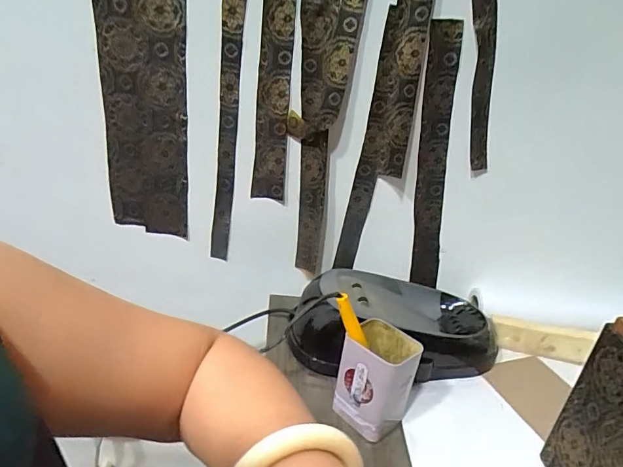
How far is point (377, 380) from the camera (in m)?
0.483
